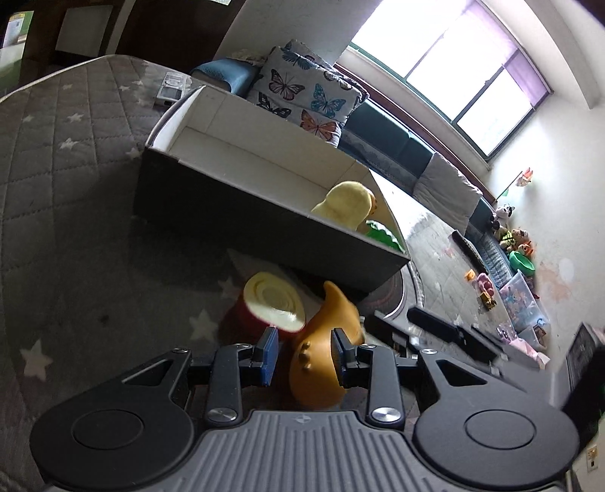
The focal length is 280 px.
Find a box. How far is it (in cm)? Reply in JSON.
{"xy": [261, 176], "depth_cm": 34.4}
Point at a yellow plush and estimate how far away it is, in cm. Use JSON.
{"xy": [349, 202], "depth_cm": 27.6}
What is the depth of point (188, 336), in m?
0.179
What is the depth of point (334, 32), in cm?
137.4
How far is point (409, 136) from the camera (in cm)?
175.0
